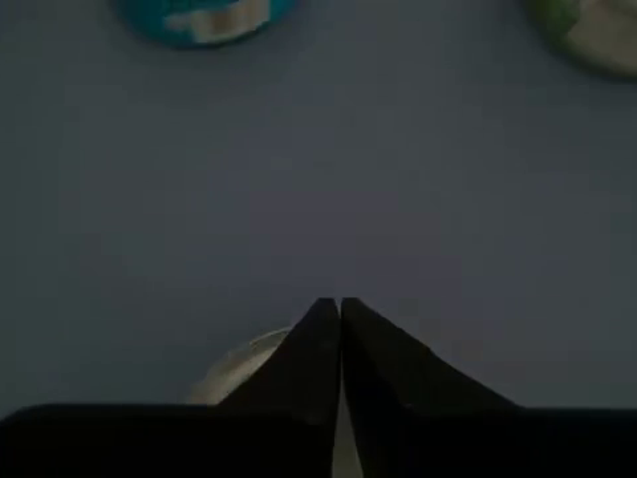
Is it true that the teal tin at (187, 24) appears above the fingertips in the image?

yes

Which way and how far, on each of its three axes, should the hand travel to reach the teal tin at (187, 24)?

left: 0.051 m, up: 0.075 m, forward: 0.083 m

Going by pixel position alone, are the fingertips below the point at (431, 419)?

no

